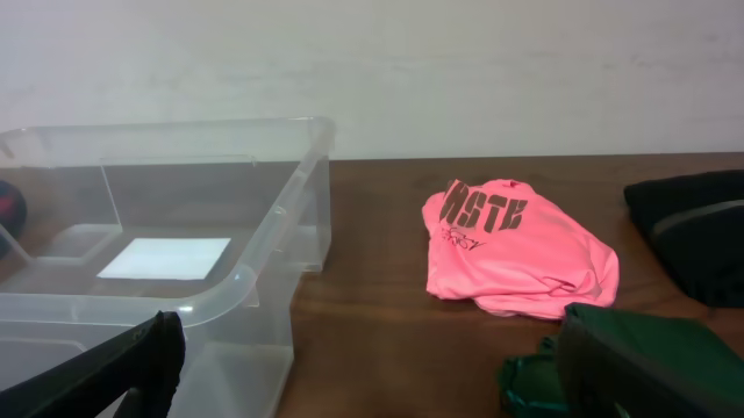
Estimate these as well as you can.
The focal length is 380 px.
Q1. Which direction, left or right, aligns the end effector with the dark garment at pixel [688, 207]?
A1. right

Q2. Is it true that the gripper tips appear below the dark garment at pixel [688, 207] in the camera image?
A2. Yes.

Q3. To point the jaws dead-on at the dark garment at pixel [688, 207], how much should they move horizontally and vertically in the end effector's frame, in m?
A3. It's 0.308 m to the right and 0.079 m down.

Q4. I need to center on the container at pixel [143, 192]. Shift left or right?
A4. Pretty sure it's left.

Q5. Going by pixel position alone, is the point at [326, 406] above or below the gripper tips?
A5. The point at [326, 406] appears below the gripper tips in the frame.

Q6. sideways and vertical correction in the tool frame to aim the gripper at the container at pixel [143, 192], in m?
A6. The alignment correction needed for the container at pixel [143, 192] in gripper coordinates is 0.268 m to the left and 0.096 m down.

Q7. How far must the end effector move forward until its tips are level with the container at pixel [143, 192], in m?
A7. That'd be 0.336 m.

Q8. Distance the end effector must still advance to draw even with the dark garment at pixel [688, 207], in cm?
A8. 25.9 cm.

